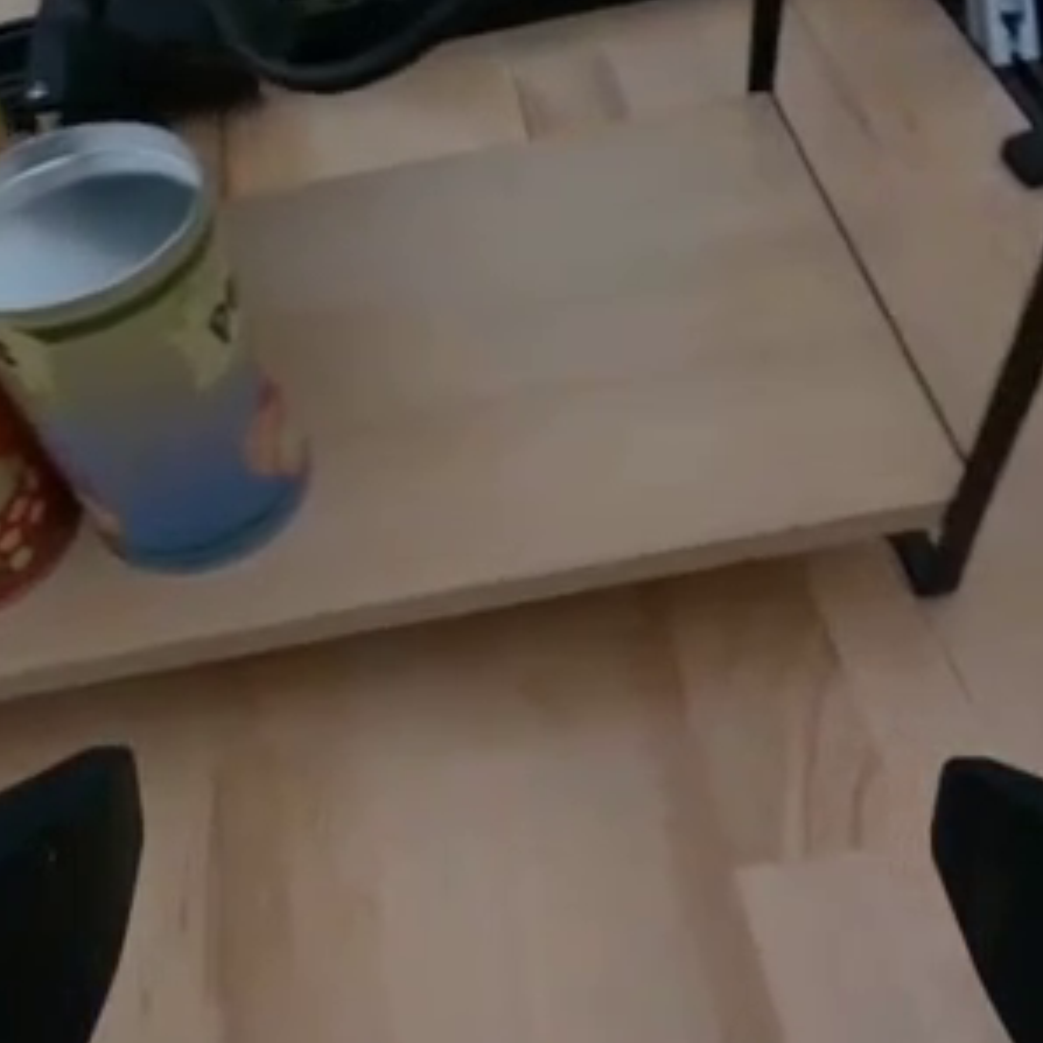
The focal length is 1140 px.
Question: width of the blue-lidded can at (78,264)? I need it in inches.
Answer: I'd say 2.3 inches.

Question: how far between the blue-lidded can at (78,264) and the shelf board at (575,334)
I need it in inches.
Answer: roughly 6.2 inches

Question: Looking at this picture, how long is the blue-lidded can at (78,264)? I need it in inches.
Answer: Roughly 4.5 inches at its longest.

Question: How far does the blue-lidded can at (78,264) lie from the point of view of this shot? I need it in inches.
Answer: 10.0 inches, roughly.

